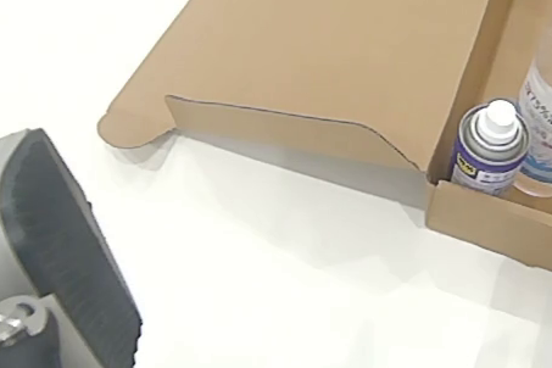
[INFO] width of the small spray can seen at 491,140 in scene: 41mm
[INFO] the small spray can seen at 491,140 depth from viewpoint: 340mm
